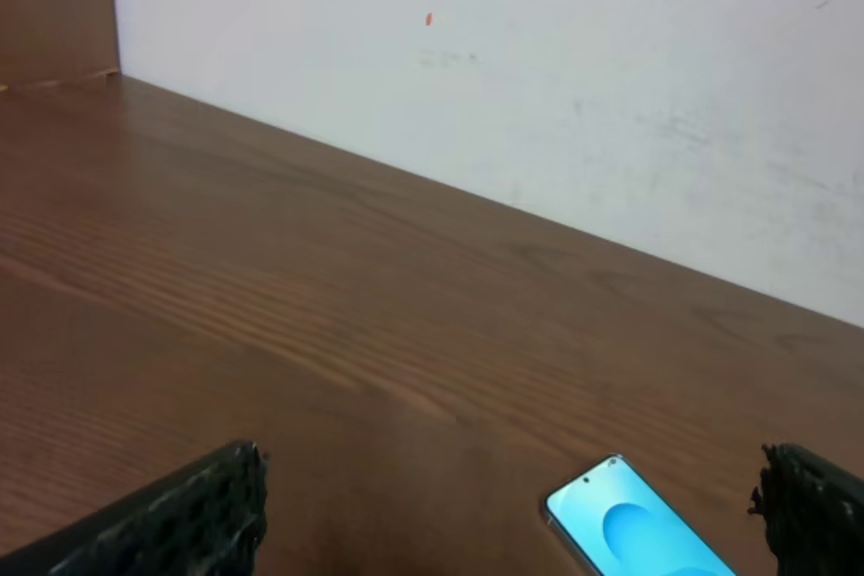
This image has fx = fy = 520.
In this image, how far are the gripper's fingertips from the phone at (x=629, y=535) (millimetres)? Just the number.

219

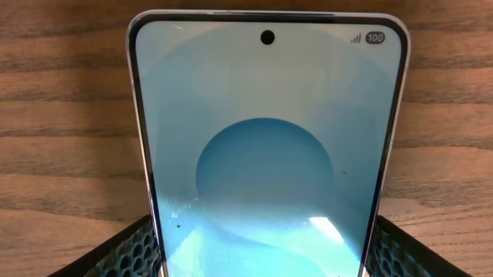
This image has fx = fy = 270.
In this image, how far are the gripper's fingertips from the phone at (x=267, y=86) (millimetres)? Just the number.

53

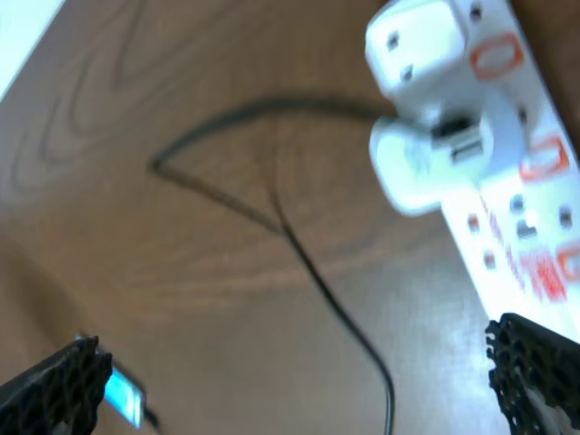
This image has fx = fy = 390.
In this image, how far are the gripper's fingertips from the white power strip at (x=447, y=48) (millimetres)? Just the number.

176

